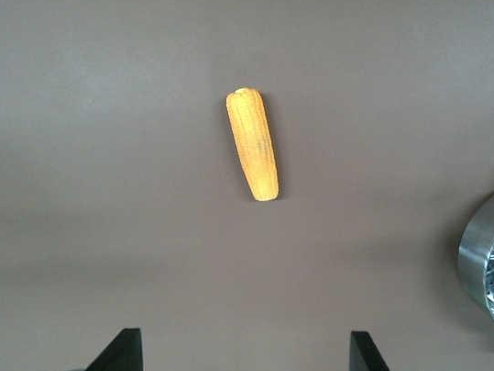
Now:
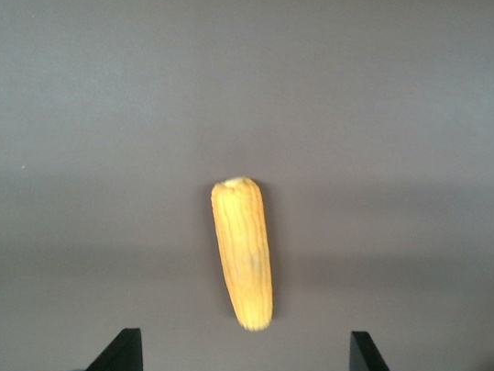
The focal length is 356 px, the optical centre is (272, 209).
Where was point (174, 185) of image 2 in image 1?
[199, 102]
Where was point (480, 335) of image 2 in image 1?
[439, 197]
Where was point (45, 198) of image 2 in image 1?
[107, 122]
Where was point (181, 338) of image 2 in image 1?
[213, 221]
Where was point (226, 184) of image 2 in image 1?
[236, 91]
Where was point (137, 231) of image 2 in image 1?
[175, 140]
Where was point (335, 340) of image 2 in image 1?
[329, 211]
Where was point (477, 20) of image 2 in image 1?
out of view
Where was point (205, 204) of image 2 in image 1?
[223, 113]
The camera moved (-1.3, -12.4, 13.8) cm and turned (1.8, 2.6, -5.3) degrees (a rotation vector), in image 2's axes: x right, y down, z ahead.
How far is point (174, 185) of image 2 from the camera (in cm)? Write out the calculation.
Same point in image 1: (199, 102)
Lens distortion: small
Without the rotation = (199, 102) rotated by (-1.8, -2.6, 5.3) degrees = (193, 106)
Disparity in y = 106 - 185 = -79 px
Pixels from centre = 106 - 209 = -103 px
Depth = (focal length × move down - pixels from centre × move ahead) / disparity = (356 × (-12.4) - (-103) × 13.8) / (-79) = (-4414.4 - (-1421.4)) / (-79) = -2993 / (-79) = 37.9 cm
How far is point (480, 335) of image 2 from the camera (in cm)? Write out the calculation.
Same point in image 1: (439, 197)
Lens distortion: small
Without the rotation = (439, 197) rotated by (-1.8, -2.6, 5.3) degrees = (420, 223)
Disparity in y = 223 - 335 = -112 px
Pixels from centre = 223 - 209 = 14 px
Depth = (focal length × move down - pixels from centre × move ahead) / disparity = (356 × (-12.4) - 14 × 13.8) / (-112) = (-4414.4 - 193.2) / (-112) = -4607.6 / (-112) = 41.1 cm
